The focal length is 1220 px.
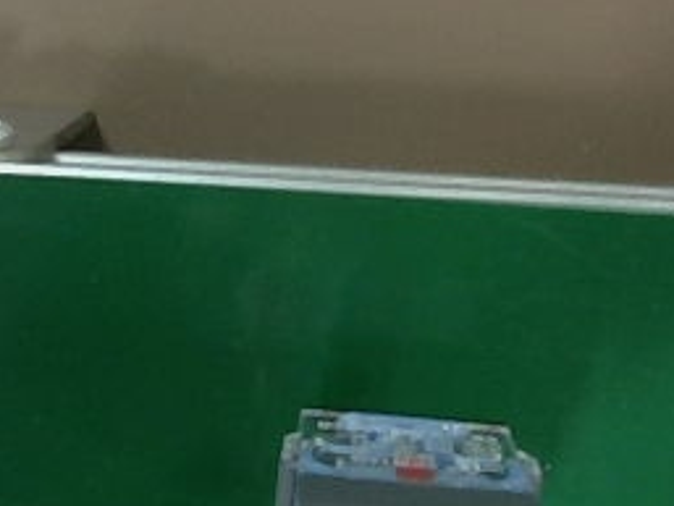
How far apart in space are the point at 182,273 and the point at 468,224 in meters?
0.046

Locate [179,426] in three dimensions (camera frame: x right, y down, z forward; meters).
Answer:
(-0.026, 0.028, 0.199)

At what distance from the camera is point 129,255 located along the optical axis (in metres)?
0.193

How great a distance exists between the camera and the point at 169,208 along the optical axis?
192 mm

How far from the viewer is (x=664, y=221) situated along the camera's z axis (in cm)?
19.7

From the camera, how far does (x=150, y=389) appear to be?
19.7 centimetres

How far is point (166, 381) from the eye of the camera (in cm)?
19.7

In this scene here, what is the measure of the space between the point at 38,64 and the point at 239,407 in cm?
9.8

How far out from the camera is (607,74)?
26.3 centimetres

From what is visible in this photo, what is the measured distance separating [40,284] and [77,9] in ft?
0.272

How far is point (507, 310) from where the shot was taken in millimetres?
198

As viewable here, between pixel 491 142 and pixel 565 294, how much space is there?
0.073 m

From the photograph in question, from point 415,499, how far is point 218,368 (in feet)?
0.155

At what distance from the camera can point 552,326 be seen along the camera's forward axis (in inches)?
7.84

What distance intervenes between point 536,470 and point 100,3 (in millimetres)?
139

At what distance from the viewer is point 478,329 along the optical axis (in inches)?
7.81

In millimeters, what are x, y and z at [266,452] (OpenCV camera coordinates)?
(-12, 33, 200)

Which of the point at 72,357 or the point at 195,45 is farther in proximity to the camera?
the point at 195,45

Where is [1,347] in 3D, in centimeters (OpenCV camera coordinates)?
(-5.4, 1.5, 19.5)

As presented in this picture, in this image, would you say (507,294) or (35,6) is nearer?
(507,294)
